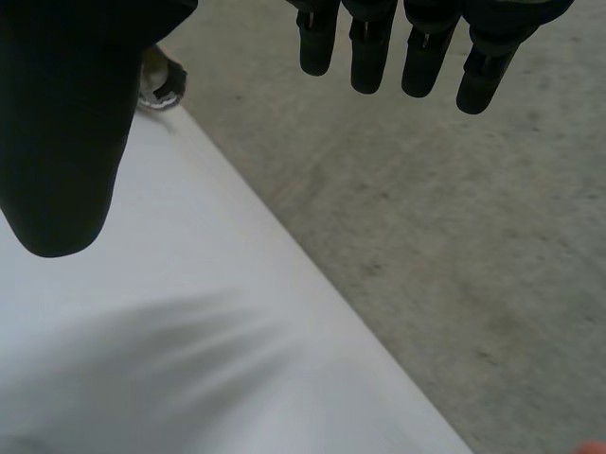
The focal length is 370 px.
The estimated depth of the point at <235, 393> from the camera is 25.5 cm.
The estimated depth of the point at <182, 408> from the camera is 21.6 cm.
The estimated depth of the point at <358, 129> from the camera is 64.1 cm.
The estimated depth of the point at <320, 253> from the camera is 64.9 cm.
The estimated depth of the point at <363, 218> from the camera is 62.6 cm.
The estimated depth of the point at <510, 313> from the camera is 53.7 cm.
